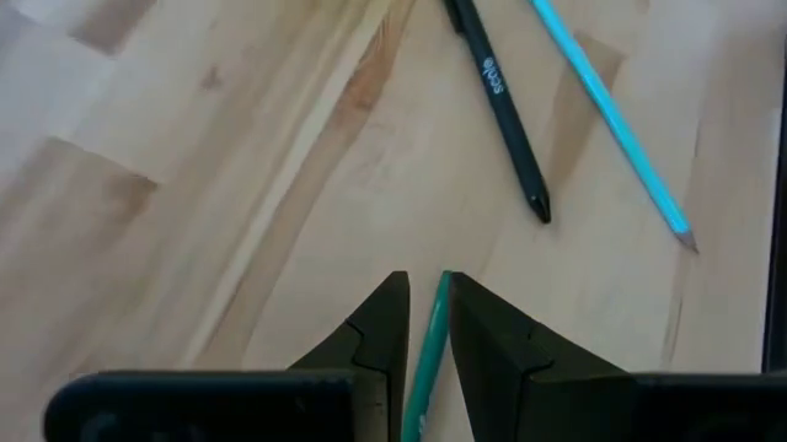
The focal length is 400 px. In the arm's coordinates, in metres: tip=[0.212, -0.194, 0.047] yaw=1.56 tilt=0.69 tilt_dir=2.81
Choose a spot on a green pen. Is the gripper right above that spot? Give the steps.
Green pen: pixel (426, 356)
Going straight down, the gripper lands at: (391, 310)
Error right in the picture ≈ 0.013 m
Error up in the picture ≈ -0.018 m
Picture right, in the arm's axes = (cos(yaw), sin(yaw)) = (cos(1.56), sin(1.56)) = (0.011, 1.000)
Picture up, in the arm's axes = (-sin(yaw), cos(yaw)) = (-1.000, 0.011)
Move = error right × picture right + error up × picture up = 0.013 × (0.011, 1.000) + (-0.018) × (-1.000, 0.011) = (0.018, 0.013) m
New position = tip + move = (0.212, -0.194) + (0.018, 0.013) = (0.230, -0.181) m
Distance to move = √(0.018² + 0.013²) = 0.022 m
Lined up (within 0.02 m)? 0.022 ≥ 0.02, so no
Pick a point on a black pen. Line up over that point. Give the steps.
Black pen: pixel (504, 104)
Going straight down, the gripper lands at: (391, 310)
Error right in the picture ≈ 0.051 m
Error up in the picture ≈ 0.094 m
Picture right, in the arm's axes = (cos(yaw), sin(yaw)) = (cos(1.56), sin(1.56)) = (0.011, 1.000)
Picture up, in the arm's axes = (-sin(yaw), cos(yaw)) = (-1.000, 0.011)
Move = error right × picture right + error up × picture up = 0.051 × (0.011, 1.000) + 0.094 × (-1.000, 0.011) = (-0.093, 0.052) m
New position = tip + move = (0.212, -0.194) + (-0.093, 0.052) = (0.119, -0.142) m
Distance to move = √((-0.093)² + 0.052²) = 0.107 m
Lined up before the move (within 0.02 m)? 0.107 ≥ 0.02, so no
